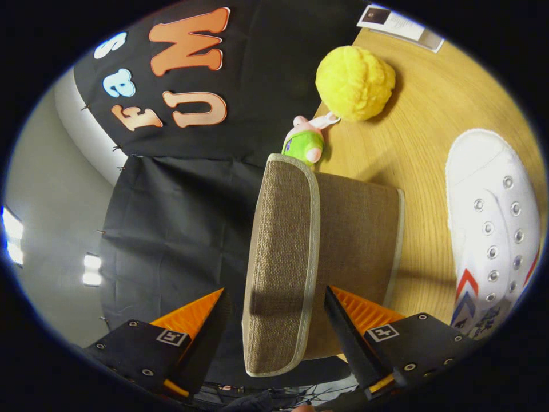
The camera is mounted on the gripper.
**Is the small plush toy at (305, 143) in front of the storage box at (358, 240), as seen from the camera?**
No

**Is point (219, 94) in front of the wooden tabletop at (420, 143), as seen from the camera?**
No

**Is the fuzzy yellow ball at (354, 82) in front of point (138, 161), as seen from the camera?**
Yes

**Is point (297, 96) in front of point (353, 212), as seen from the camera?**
No

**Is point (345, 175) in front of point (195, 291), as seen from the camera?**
Yes

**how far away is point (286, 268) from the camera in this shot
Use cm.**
13.5 centimeters

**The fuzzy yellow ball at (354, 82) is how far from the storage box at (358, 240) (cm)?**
23.4 centimeters

